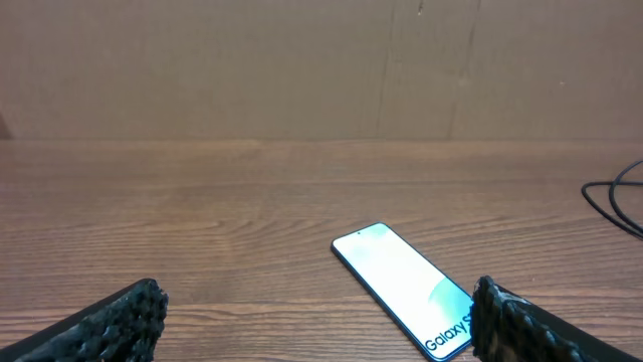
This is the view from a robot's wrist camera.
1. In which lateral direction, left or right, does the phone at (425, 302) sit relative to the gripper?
Right
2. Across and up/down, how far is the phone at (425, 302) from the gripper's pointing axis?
9.4 cm to the right and 15.5 cm down
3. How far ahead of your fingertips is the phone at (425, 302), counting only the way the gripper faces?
Around 14.5 cm
